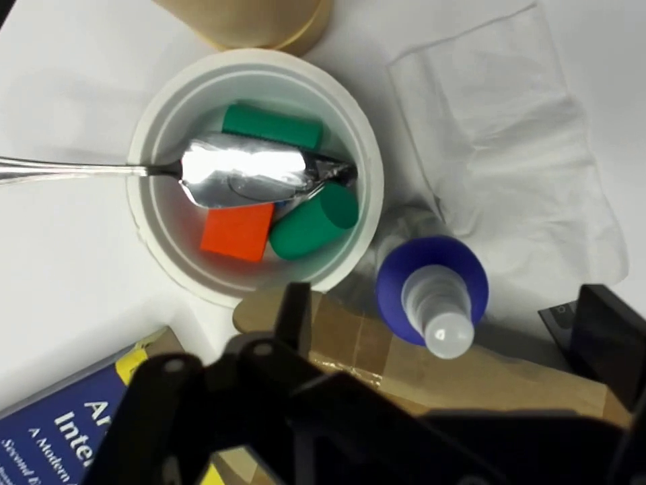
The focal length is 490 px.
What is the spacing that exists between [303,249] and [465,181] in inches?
4.82

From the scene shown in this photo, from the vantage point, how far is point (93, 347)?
39.3 cm

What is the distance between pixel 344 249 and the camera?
1.006 feet

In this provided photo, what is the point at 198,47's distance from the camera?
343mm

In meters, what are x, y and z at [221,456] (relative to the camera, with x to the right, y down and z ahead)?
(-0.070, 0.149, 0.347)

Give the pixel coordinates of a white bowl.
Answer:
[373, 168]

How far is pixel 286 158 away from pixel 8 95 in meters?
0.212

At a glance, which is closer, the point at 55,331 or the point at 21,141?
the point at 21,141

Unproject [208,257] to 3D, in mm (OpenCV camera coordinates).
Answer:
(-74, 10, 328)

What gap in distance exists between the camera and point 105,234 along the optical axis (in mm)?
374

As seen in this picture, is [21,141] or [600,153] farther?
[21,141]

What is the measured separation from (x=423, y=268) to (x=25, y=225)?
1.026 feet

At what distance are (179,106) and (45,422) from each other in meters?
0.241

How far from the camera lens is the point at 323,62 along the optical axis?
1.103 feet

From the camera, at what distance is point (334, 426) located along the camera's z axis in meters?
0.084

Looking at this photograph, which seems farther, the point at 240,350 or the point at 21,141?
the point at 21,141

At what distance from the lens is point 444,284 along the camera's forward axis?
194 millimetres

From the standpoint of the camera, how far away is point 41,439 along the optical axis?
360 millimetres
